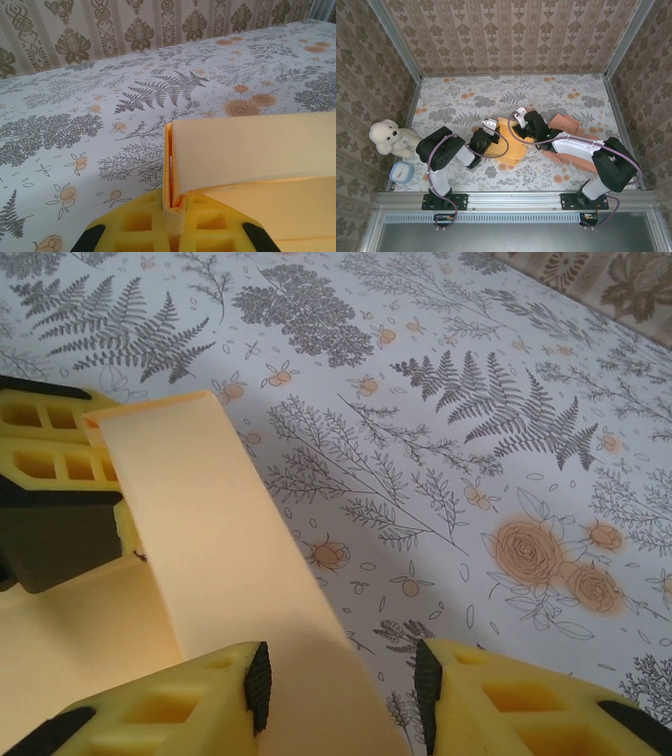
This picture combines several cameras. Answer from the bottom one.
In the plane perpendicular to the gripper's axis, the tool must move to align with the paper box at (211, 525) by 4cm left and 2cm up.
